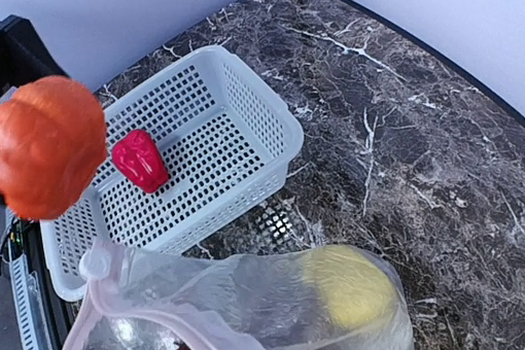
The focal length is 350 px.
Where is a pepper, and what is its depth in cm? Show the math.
Pixel: (136, 153)
Edges: (126, 175), (157, 149)
Apparent span = √((157 - 126)² + (175 - 149)²) = 40 px
Actual span ≈ 6.0 cm
Distance from the camera = focal length · actual span / apparent span = 350 · 6.0 / 40 = 52.5 cm
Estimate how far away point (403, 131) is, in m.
0.447
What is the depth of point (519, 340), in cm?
27.8
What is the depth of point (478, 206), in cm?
36.4
